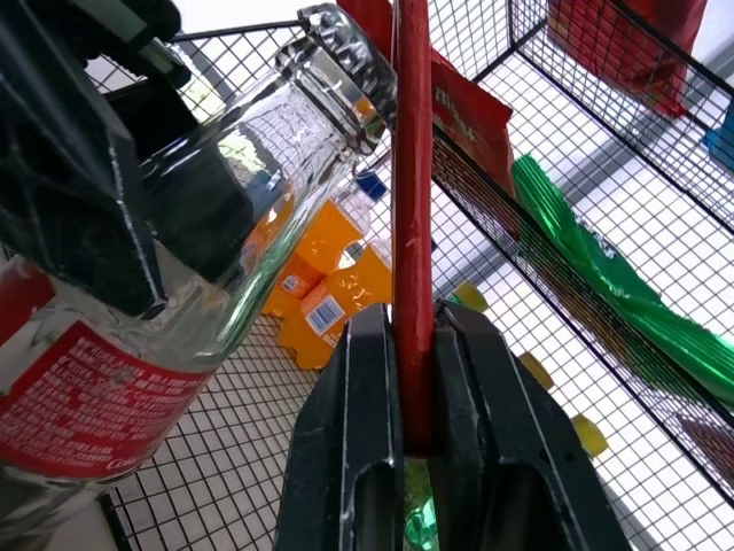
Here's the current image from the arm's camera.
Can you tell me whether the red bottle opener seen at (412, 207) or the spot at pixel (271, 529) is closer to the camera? The red bottle opener seen at (412, 207).
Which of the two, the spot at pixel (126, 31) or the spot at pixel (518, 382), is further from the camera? The spot at pixel (126, 31).
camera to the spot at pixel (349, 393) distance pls 0.067 m.
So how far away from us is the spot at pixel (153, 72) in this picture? 0.130 m.
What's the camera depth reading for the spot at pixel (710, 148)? 0.348 m.
